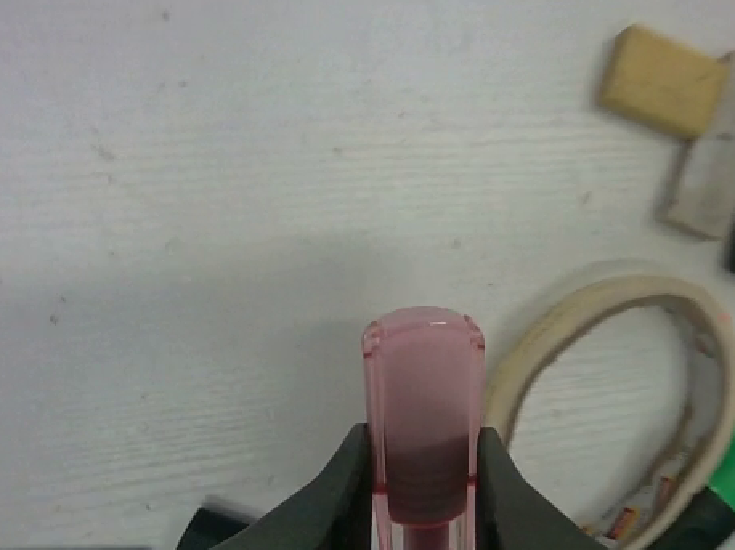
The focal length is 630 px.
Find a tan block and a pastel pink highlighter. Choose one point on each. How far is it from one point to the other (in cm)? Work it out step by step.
Tan block: pixel (663, 84), depth ~ 18.0 cm
Pastel pink highlighter: pixel (424, 351), depth ~ 13.1 cm
Offset in the image plane ~ 10.4 cm
Depth offset = 18.0 - 13.1 = 4.9 cm
Total distance = sqrt(offset in the image plane**2 + depth offset**2) = sqrt(10.4**2 + 4.9**2) = 11.5 cm
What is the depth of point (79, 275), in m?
0.176
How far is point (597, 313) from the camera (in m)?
0.185
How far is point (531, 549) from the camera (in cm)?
8.0
